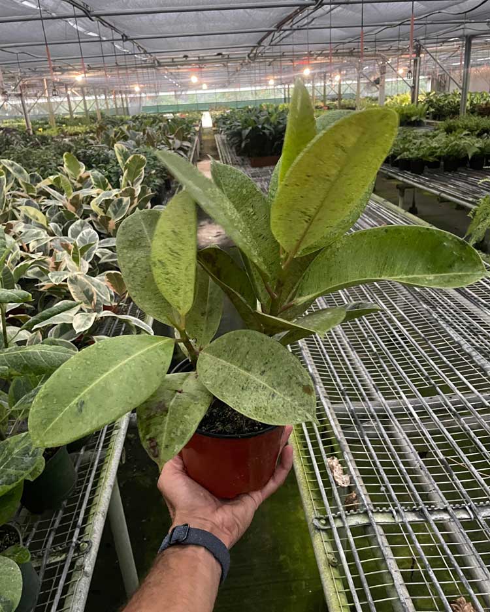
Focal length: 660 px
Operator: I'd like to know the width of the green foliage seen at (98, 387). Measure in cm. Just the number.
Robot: 8.4
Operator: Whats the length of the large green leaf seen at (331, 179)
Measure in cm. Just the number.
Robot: 18.9
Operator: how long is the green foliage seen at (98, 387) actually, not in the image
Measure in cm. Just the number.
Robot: 18.3
